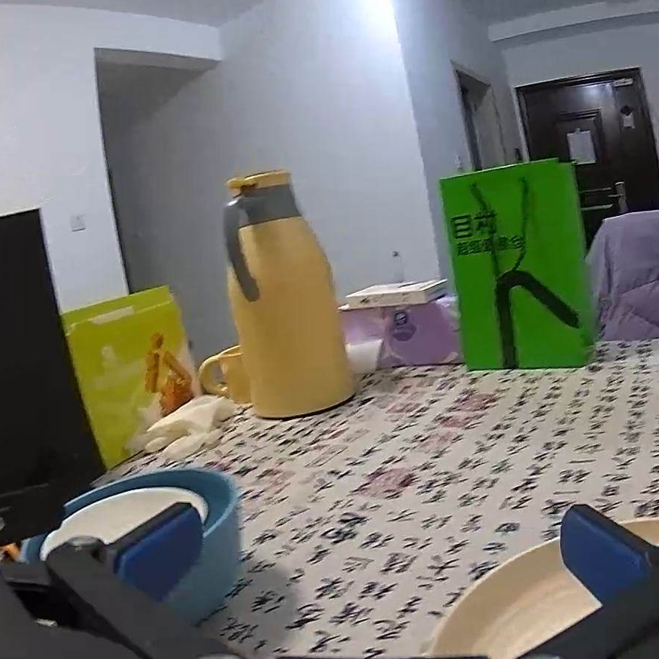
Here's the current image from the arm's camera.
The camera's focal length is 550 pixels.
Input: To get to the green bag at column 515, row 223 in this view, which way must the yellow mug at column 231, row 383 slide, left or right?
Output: right
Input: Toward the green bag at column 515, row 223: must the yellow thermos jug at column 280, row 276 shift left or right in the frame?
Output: right
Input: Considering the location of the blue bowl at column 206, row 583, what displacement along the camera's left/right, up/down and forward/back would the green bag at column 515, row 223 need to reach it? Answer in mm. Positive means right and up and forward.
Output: -274, -321, -413
